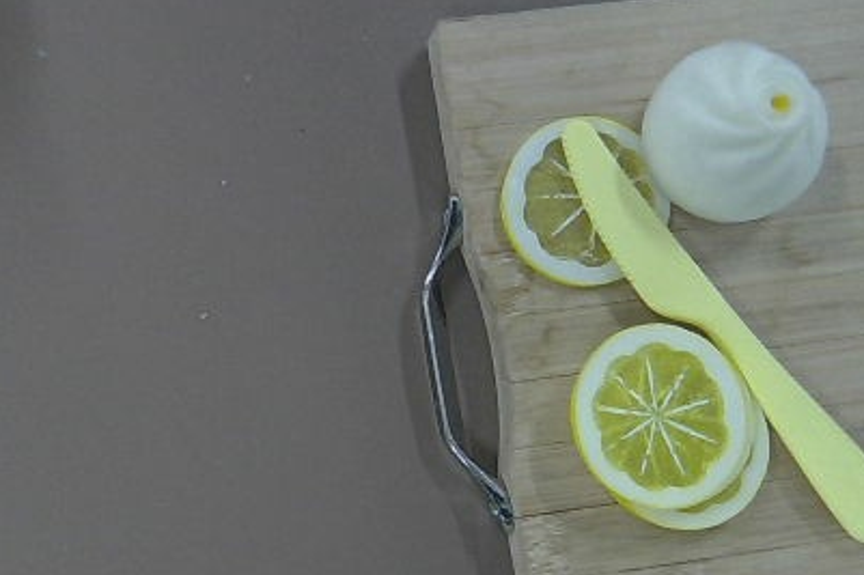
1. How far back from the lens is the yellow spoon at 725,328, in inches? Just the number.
13.1
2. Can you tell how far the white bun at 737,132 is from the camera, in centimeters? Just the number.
31.4
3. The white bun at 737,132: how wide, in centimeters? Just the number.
5.7
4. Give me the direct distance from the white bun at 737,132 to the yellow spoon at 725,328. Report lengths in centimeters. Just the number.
6.4
